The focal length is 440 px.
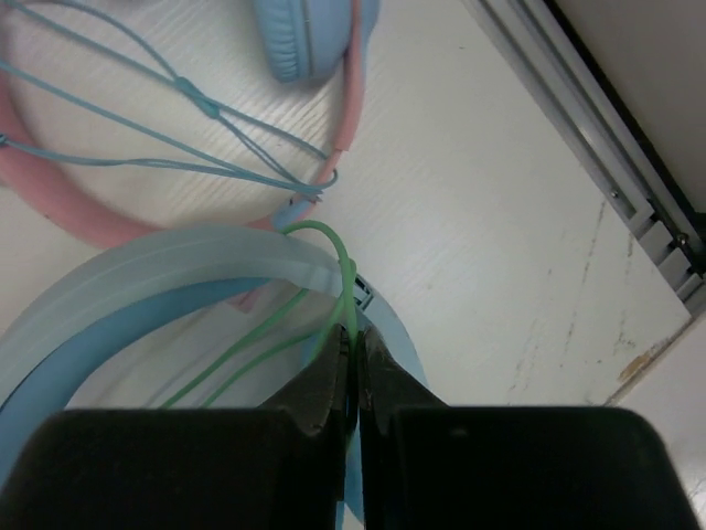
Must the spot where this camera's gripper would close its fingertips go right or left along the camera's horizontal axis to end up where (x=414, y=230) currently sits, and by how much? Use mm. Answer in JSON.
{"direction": "right", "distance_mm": 36}

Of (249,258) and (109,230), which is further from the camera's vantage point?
(109,230)

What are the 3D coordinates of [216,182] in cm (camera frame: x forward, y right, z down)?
(23.6, -7.7, -4.6)

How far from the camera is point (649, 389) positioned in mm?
323

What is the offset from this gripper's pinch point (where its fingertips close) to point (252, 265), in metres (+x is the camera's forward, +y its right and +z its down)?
(0.010, -0.037, -0.024)

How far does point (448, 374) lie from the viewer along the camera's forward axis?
0.29 metres

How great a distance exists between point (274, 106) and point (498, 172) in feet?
0.45

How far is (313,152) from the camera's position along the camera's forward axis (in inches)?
9.52

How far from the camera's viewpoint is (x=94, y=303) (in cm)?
14.0

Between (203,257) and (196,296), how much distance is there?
0.02 meters

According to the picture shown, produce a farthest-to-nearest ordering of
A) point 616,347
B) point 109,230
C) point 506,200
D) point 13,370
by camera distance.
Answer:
1. point 616,347
2. point 506,200
3. point 109,230
4. point 13,370

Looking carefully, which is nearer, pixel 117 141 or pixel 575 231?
pixel 117 141

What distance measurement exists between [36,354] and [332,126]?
173 mm

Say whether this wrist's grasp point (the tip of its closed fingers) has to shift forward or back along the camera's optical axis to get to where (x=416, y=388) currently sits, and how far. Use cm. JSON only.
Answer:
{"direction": "back", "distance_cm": 5.9}

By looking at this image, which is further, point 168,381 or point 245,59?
point 168,381

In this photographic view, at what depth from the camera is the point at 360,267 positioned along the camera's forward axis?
262 mm

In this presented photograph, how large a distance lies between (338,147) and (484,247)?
0.401 feet

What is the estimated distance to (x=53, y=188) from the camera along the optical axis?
198 millimetres

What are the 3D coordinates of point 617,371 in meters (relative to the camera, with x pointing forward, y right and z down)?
(0.318, 0.192, 0.077)

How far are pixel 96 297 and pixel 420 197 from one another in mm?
179

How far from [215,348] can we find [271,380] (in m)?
0.04

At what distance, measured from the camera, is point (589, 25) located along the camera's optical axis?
274 mm

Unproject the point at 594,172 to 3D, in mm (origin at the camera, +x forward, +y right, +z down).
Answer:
(285, 156, -63)

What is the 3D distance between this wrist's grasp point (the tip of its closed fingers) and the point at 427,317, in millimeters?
138

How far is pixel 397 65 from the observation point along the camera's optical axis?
0.789ft

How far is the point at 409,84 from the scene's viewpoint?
244 millimetres

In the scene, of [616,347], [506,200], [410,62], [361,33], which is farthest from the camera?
[616,347]
